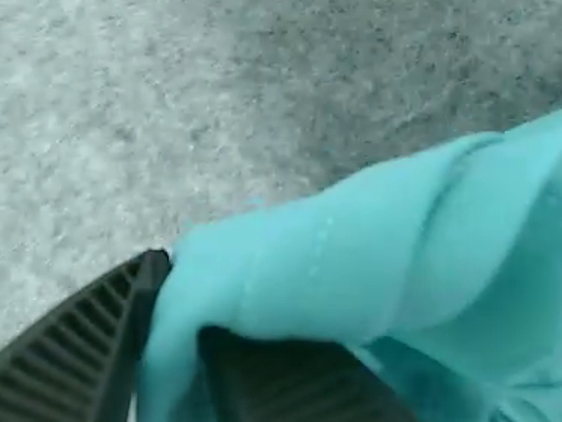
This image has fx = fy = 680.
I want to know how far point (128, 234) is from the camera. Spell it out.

Twenty-four centimetres.

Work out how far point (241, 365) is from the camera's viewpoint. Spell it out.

Eleven centimetres.

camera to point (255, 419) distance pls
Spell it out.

Nine centimetres.

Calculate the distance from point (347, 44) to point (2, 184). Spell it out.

Thirteen centimetres.

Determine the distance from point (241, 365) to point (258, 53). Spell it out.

Fourteen centimetres.

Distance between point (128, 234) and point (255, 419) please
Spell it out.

Fifteen centimetres.

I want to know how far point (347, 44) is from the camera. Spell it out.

Twenty-two centimetres.

